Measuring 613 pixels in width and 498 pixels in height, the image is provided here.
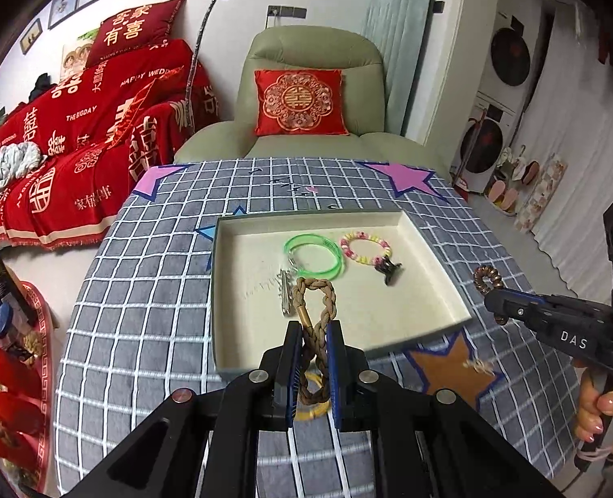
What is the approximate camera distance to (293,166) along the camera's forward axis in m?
0.530

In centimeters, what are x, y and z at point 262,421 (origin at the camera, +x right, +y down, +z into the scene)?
(-1.3, 4.9, 5.9)

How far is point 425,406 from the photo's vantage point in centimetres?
5.7

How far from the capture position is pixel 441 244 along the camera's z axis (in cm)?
38.7

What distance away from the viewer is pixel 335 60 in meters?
1.036

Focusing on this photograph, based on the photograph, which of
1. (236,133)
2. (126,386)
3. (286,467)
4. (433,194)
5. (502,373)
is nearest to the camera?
(286,467)

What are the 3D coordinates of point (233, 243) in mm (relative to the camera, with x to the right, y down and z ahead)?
(-102, -8, 338)

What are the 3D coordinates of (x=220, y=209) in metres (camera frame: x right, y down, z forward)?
(-0.145, -0.067, 0.399)

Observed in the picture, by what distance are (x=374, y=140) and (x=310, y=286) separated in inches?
42.65

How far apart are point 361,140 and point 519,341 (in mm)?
966

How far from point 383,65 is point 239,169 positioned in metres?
1.203

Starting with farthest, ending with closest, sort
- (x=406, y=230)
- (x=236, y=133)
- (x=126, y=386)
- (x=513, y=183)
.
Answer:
1. (x=513, y=183)
2. (x=236, y=133)
3. (x=406, y=230)
4. (x=126, y=386)

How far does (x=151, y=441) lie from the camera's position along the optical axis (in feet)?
0.135

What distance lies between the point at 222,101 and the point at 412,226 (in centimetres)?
161.9

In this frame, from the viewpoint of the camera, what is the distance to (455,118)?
1066 mm

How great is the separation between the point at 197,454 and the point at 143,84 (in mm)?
1680

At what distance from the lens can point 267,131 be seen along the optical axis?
999mm

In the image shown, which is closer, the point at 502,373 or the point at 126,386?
the point at 126,386

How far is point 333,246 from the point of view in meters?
0.335

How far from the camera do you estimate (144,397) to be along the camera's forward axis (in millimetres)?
177

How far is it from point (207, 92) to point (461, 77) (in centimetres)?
144.3

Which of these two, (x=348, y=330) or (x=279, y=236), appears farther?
(x=279, y=236)
